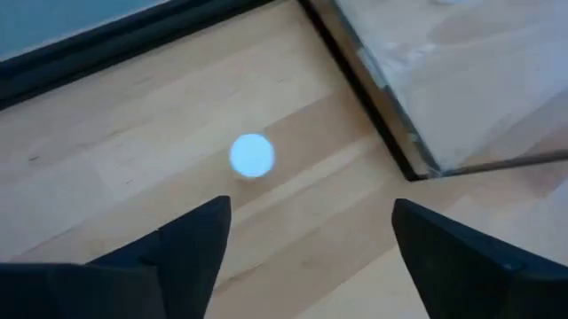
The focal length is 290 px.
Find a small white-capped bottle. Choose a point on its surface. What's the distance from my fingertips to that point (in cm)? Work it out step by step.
Where the fingertips would meet: pixel (313, 212), depth ~ 11.0 cm
Small white-capped bottle: pixel (251, 155), depth ~ 17.2 cm
Ahead = object depth - fingertip depth = 17.2 - 11.0 = 6.2 cm
Right of the fingertips ~ -3.1 cm
Down from the fingertips ~ -2.3 cm
Total distance = sqrt(ahead**2 + right**2 + down**2) = sqrt(6.2**2 + (-3.1)**2 + (-2.3)**2) = 7.3 cm
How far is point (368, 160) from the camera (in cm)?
25.1
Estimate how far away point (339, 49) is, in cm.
26.1
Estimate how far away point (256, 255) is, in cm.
22.3
